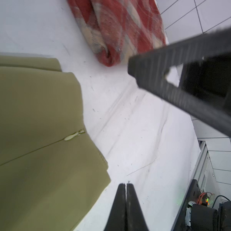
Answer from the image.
measured distance the surface at 101,126 to the surface at 71,30:
5.5 inches
Euclidean distance the red plaid skirt at 122,30 to the surface at 163,73:
6.7 inches
Euclidean the surface at 157,119–the surface at 122,189:
10.0 inches
distance from camera to the red plaid skirt at 122,30:
7.9 inches
deeper object, the surface at 101,126 vs the surface at 163,73:
the surface at 101,126
estimated 3D distance, the surface at 168,125 to the surface at 54,80:
11.8 inches
which farther the surface at 71,30 or the surface at 122,189:
the surface at 71,30
the surface at 54,80 depth value:
5.3 inches
